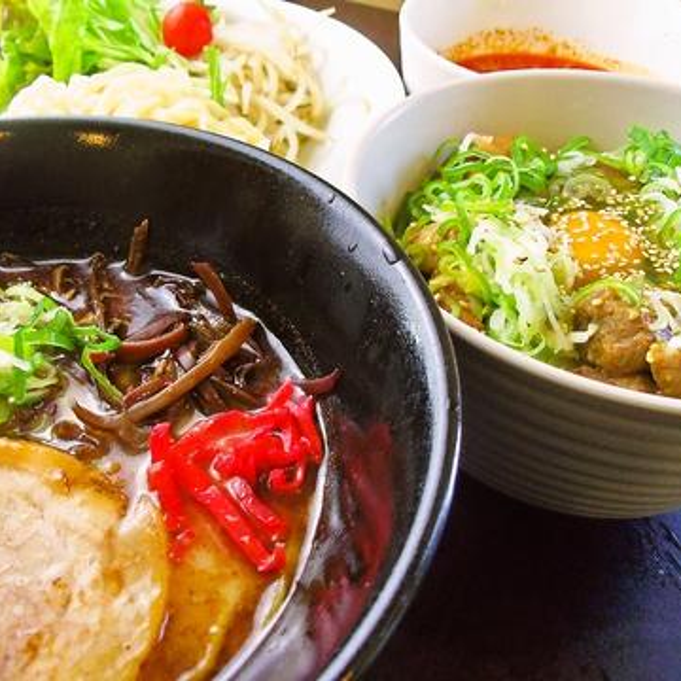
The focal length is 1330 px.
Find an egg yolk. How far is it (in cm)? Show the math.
Pixel: (602, 244)
Endpoints: (562, 216), (638, 269)
Span in the image = sqrt((638 - 562)^2 + (269 - 216)^2) = 93 px
Physical span: about 3.0 cm
Depth = focal length * physical span / span in the image = 1330 * 3.0 / 93 = 42.9 cm
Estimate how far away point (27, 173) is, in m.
0.416
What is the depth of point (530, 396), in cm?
36.7
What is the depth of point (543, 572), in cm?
40.6
